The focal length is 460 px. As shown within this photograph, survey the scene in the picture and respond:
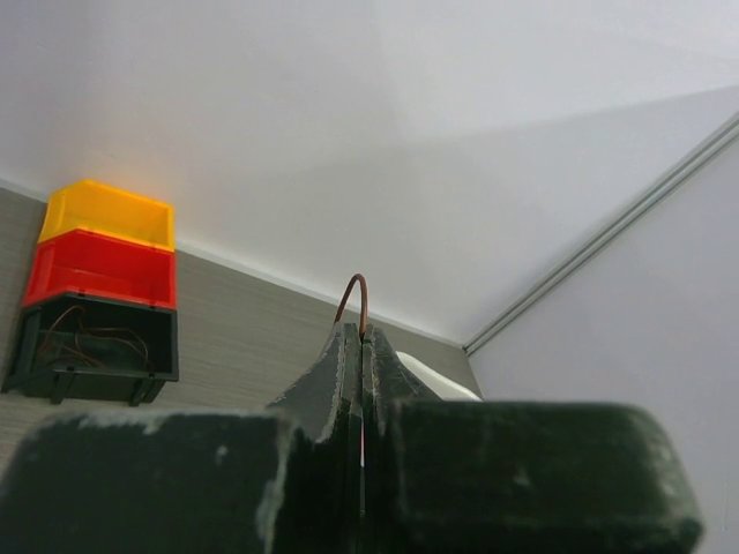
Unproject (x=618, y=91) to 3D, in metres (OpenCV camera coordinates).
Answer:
(0.462, -0.350, 0.837)

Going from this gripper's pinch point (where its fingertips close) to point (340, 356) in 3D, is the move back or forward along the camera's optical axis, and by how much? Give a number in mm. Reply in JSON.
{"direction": "back", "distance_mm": 38}

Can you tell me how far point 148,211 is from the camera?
2.566ft

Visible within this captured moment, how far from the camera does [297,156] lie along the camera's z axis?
80.8 centimetres

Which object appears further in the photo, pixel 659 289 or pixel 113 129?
pixel 659 289

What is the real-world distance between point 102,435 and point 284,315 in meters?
0.890

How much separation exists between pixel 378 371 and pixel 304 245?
865 mm

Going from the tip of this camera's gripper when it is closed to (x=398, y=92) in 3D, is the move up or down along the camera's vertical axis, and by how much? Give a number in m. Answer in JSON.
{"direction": "up", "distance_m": 0.334}

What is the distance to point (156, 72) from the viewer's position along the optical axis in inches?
26.49

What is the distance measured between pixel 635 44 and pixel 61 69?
92.3 centimetres

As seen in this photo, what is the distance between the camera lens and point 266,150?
79.0cm

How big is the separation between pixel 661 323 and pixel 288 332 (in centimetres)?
75.1

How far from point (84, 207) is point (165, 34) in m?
0.309

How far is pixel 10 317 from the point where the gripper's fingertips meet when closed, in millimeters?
642

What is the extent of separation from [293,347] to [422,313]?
16.48 inches

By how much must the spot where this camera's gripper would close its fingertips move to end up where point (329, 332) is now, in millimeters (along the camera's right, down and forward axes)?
(-83, 95, 810)

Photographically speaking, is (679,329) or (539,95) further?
(679,329)

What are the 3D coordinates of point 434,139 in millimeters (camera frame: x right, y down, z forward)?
(118, -259, 835)

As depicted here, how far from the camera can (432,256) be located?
1041mm

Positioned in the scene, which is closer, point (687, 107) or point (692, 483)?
point (692, 483)

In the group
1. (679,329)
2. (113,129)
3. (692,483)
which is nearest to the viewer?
(113,129)

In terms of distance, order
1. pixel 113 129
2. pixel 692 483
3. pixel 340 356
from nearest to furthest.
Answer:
pixel 340 356 < pixel 113 129 < pixel 692 483

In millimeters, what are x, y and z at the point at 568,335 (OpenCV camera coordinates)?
(470, 133, 1071)

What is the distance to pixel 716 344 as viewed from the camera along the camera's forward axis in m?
0.824

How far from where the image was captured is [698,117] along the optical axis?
2.974ft

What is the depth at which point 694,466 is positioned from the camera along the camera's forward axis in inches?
31.04

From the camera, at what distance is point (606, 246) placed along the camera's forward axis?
3.505 ft
